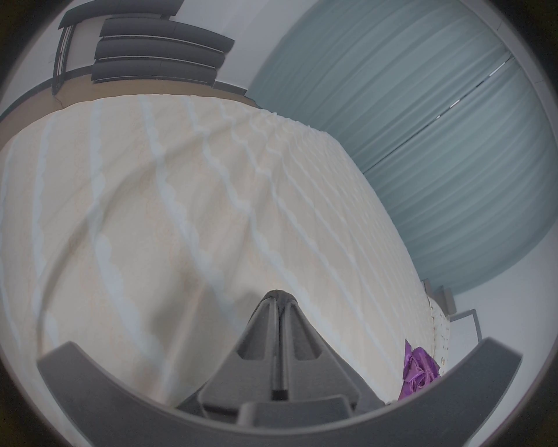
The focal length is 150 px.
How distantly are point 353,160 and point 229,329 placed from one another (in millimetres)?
1456

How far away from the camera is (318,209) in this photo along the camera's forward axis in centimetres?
29.8

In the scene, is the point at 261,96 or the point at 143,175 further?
the point at 261,96

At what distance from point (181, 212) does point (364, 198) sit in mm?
667

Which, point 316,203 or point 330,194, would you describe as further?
point 330,194

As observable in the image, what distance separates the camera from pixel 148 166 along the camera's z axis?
0.12 m

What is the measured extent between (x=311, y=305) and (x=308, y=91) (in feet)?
5.65

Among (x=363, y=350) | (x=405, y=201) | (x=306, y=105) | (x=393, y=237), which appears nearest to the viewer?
(x=363, y=350)

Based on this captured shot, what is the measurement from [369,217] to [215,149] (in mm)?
549

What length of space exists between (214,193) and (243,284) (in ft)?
0.35

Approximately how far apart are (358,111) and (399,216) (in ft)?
3.23

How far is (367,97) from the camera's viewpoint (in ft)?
2.99

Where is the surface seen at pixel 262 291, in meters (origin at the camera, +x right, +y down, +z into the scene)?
(-0.016, 0.070, 0.148)

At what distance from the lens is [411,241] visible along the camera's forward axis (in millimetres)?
1122

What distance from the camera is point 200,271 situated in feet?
0.39

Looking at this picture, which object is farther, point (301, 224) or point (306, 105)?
point (306, 105)

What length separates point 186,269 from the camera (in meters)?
0.11

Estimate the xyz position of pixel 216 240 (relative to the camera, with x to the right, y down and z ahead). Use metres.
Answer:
(-0.061, 0.017, 0.142)

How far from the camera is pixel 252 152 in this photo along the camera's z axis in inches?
9.75

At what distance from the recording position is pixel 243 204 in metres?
0.18

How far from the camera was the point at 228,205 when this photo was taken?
170mm

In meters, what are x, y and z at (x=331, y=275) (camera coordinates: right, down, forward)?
(0.085, 0.083, 0.226)

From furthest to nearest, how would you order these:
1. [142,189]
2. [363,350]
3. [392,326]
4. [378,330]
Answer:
1. [392,326]
2. [378,330]
3. [363,350]
4. [142,189]
